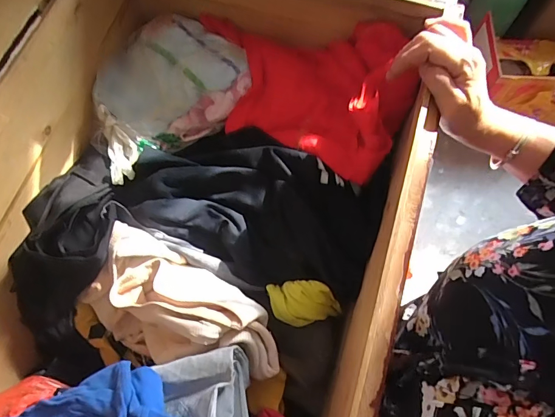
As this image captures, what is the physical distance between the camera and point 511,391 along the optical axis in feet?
0.723

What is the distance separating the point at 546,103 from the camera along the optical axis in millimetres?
1365

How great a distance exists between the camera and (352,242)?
1.541 feet

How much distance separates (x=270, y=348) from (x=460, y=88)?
1.131 ft

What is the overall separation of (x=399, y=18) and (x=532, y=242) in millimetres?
316

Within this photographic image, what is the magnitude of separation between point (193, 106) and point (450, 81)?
330mm

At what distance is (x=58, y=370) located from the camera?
0.578 metres

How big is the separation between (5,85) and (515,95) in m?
1.474

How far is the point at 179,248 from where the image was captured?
51.2cm

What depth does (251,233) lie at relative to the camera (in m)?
0.513

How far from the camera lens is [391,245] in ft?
1.117

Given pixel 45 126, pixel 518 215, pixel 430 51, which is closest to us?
pixel 430 51

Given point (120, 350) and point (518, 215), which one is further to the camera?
point (518, 215)

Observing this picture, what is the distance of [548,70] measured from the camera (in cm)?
148.2

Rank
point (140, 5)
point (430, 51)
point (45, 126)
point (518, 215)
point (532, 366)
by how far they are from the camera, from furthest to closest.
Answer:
1. point (518, 215)
2. point (140, 5)
3. point (45, 126)
4. point (430, 51)
5. point (532, 366)

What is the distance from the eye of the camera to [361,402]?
302 millimetres

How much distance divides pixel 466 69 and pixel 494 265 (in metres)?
0.201

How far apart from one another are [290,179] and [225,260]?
0.461 ft

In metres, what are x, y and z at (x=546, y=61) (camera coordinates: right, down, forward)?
(1.032, -0.566, 1.494)

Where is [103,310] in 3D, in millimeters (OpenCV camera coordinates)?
(-246, 144, 537)

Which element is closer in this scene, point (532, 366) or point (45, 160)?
point (532, 366)

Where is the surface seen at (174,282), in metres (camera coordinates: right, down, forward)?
(-0.132, 0.095, 0.487)

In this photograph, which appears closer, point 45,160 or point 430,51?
point 430,51
